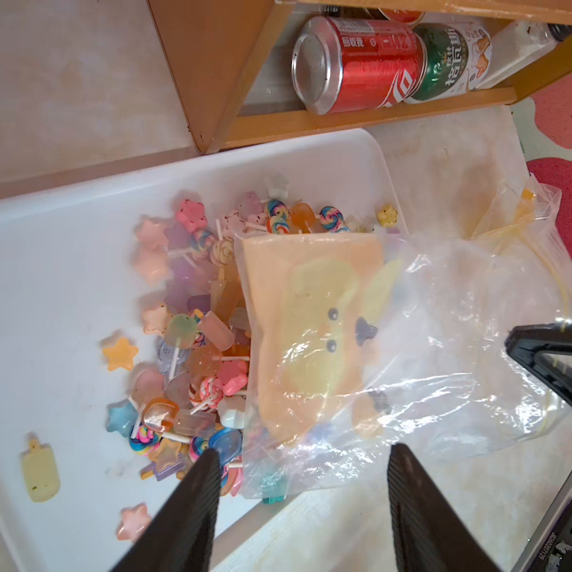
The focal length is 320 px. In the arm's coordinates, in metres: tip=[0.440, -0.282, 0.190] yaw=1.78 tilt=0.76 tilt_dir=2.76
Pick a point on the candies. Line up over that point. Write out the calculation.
Candies: pixel (189, 321)
Going straight down, the gripper lands at: (201, 387)
Gap right in the image ≈ -0.008 m
Gap up in the image ≈ 0.043 m
Image right, in the arm's axes = (cos(yaw), sin(yaw)) = (cos(1.78), sin(1.78)) = (-0.208, 0.978)
Image up, in the arm's axes = (-sin(yaw), cos(yaw)) = (-0.978, -0.208)
Move = gap right * image right + gap up * image up = -0.008 * (-0.208, 0.978) + 0.043 * (-0.978, -0.208) = (-0.040, -0.017) m
New position = tip + move = (0.440, -0.282) + (-0.040, -0.017) = (0.400, -0.299) m
Length of the move = sqrt((-0.040)^2 + (-0.017)^2) = 0.043 m
Lined up before the move (within 0.02 m)? 0.043 >= 0.02, so no
